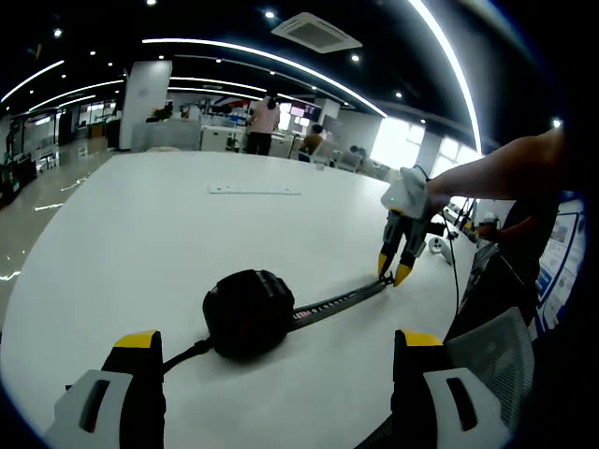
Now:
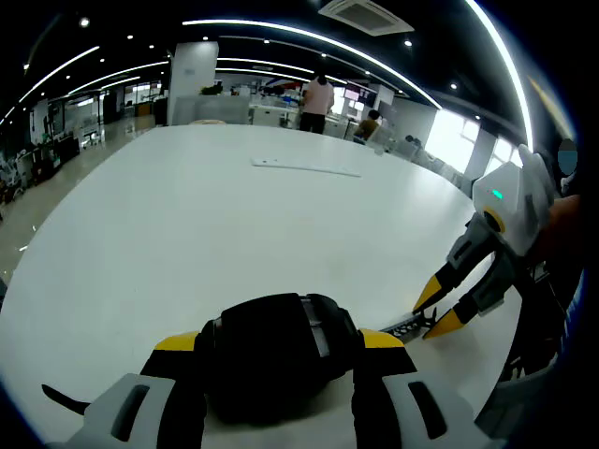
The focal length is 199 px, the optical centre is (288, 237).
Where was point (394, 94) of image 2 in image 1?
[340, 106]
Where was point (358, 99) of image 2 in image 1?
[304, 115]
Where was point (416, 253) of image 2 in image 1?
[351, 252]
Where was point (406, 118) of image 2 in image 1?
[351, 129]
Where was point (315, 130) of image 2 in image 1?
[262, 151]
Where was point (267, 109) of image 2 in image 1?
[215, 130]
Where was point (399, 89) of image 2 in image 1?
[344, 101]
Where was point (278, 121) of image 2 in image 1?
[226, 141]
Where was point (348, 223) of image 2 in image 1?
[291, 234]
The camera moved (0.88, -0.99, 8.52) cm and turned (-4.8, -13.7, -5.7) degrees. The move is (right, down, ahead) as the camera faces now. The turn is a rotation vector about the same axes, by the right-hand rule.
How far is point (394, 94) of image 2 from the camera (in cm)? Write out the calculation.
Match in image 1: (340, 106)
Lens distortion: too large to triangulate
Depth by eye ≈ 448.0 cm
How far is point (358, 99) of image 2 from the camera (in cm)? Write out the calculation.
Match in image 1: (304, 115)
Lens distortion: too large to triangulate
Depth by eye ≈ 279.1 cm
